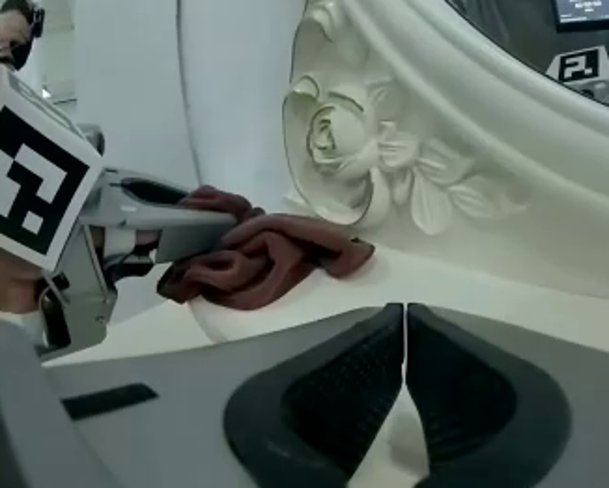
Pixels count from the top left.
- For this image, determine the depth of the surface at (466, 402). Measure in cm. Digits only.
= 7.4
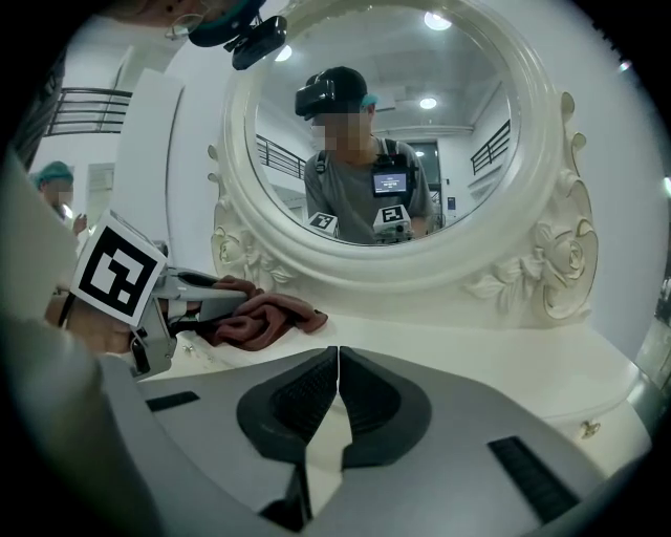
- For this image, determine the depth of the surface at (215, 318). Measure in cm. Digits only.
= 15.7
